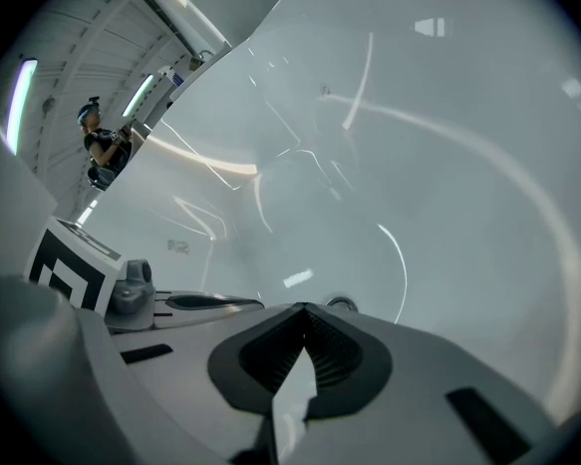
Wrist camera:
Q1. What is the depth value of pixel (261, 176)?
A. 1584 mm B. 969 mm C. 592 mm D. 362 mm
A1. C. 592 mm

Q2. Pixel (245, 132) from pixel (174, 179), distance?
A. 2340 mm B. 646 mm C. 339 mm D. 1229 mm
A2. C. 339 mm

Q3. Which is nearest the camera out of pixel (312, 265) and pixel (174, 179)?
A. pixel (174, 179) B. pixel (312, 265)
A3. B. pixel (312, 265)

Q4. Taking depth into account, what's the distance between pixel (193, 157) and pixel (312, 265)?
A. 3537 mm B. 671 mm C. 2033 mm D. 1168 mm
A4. B. 671 mm

